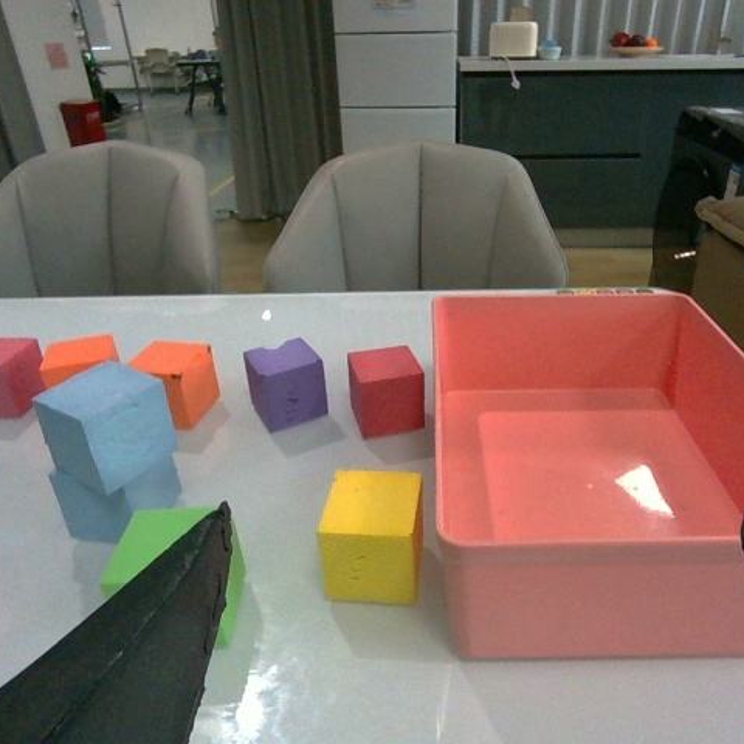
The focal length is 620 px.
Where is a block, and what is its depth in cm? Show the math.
Pixel: (371, 518)
Edge pixels: (367, 600), (373, 471)
Apparent size = sqrt((373 - 367)**2 + (600 - 471)**2) = 129 px
True size ~ 8.4 cm
Depth = focal length * true size / apparent size = 620 * 8.4 / 129 = 40.4 cm
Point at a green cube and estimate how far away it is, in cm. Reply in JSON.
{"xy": [154, 530], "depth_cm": 37.8}
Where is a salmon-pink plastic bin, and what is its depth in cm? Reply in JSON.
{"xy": [608, 433], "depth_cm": 56.6}
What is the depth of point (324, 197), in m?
1.02
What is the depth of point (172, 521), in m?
0.39
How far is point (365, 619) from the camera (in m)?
0.40
